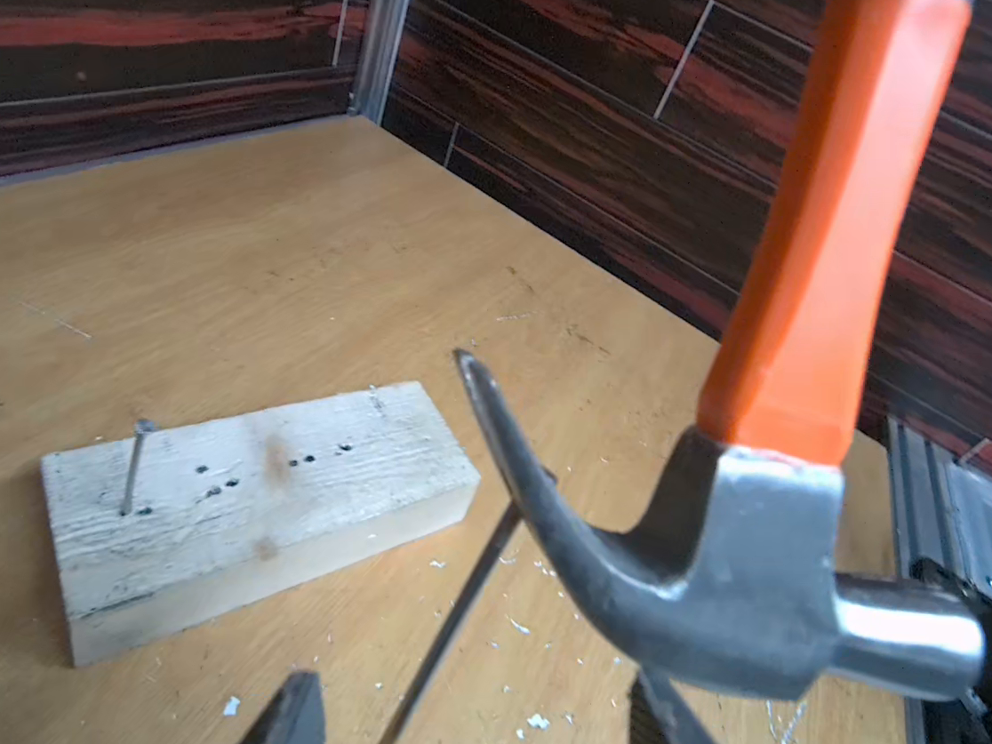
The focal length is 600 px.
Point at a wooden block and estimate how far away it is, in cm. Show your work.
Location: (278, 493)
Endpoints: (58, 561), (478, 472)
Apparent size = √((478 - 58)² + (561 - 472)²) = 429 px
Physical size ≈ 19.8 cm
Depth = focal length · physical size / apparent size = 600 · 19.8 / 429 = 27.7 cm
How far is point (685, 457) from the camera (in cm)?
11.2
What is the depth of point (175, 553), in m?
0.252
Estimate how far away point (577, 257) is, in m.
0.675
